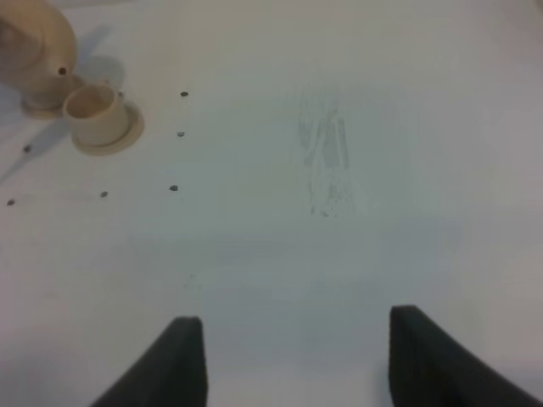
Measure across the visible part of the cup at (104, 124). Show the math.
Physical size ≈ 7.3 cm
Edges: (85, 85), (117, 149)
Size in pixels = √((117 − 85)² + (149 − 85)²) = 72 px
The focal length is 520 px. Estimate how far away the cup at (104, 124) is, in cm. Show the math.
Depth = focal length × physical size ÷ size in pixels = 520 × 7.3 ÷ 72 = 52.7 cm
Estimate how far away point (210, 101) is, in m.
0.567
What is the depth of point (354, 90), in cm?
55.5
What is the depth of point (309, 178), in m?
0.483
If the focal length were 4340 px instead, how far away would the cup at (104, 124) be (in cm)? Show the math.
Depth = focal length × physical size ÷ size in pixels = 4340 × 7.3 ÷ 72 = 440.0 cm
